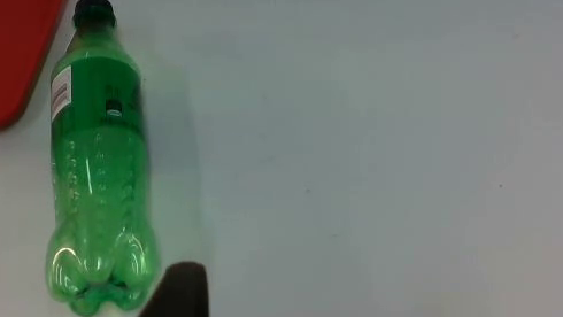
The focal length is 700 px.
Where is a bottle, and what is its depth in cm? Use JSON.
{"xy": [102, 250], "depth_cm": 38.2}
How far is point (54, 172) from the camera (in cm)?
41.8
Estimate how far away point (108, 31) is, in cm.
50.8
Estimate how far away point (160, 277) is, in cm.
41.7
